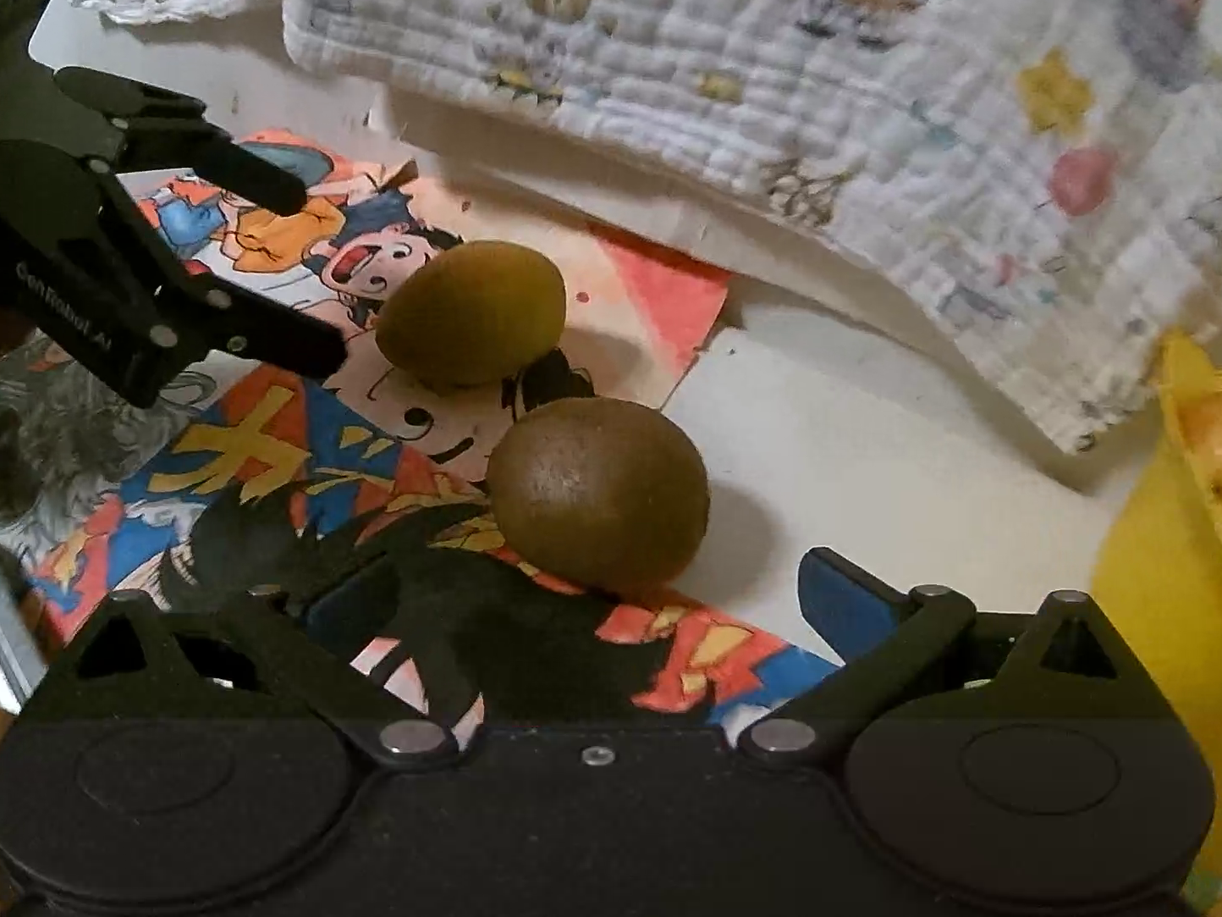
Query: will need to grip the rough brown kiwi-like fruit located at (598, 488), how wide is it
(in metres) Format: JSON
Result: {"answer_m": 0.064}
